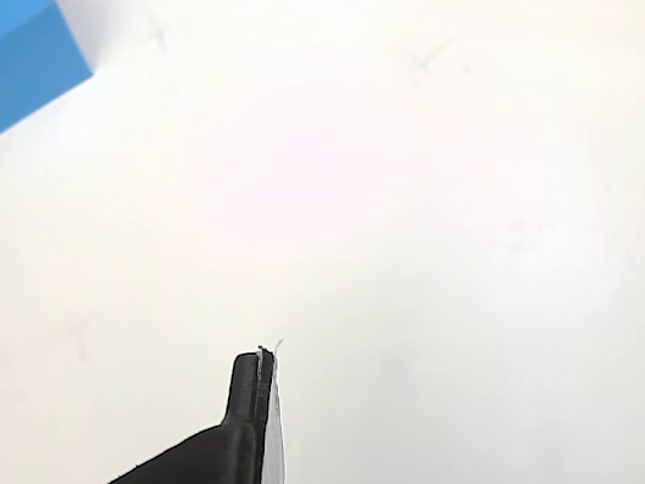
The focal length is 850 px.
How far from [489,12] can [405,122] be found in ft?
0.184

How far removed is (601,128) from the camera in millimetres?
275

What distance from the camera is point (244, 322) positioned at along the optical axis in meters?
0.262

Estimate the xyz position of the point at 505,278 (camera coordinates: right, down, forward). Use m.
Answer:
(0.057, 0.012, 0.261)

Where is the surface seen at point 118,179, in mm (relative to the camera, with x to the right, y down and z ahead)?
(-70, -21, 281)

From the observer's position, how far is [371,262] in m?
0.265

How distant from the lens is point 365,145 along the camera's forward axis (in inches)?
10.98

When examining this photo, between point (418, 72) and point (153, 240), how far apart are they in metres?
0.107

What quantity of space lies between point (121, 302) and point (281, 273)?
5.4 centimetres

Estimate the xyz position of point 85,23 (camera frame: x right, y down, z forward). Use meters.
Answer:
(-0.093, -0.084, 0.304)

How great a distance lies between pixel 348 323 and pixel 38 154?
5.04 inches

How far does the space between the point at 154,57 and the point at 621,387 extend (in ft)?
0.651

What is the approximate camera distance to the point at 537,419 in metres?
0.245

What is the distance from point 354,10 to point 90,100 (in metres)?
0.102

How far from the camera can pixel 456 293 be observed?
0.854 ft

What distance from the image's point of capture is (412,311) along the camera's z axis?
25.9 cm

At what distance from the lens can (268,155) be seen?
0.918 feet

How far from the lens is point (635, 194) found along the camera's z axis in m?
0.267
